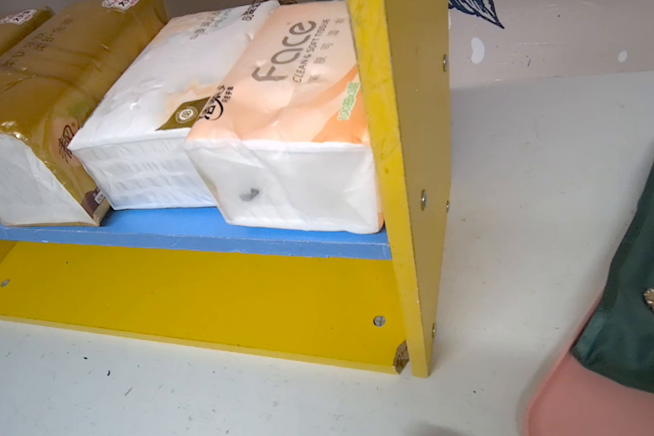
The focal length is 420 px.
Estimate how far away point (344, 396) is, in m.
0.32
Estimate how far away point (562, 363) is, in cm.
29.3
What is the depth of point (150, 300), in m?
0.40
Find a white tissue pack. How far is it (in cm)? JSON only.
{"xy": [127, 145], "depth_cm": 21.9}
